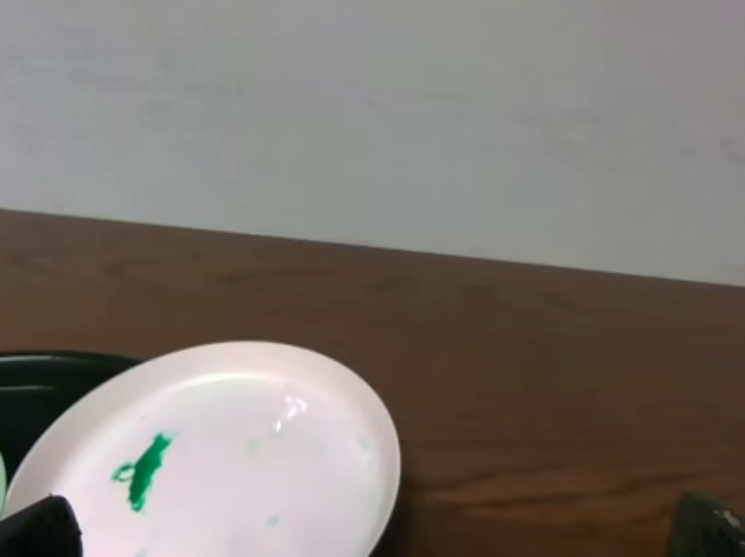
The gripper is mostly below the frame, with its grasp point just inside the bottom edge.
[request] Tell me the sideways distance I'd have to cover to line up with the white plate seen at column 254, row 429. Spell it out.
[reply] Left: fifty-nine millimetres
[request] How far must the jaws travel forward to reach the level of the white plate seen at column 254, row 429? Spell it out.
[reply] One hundred ninety-five millimetres
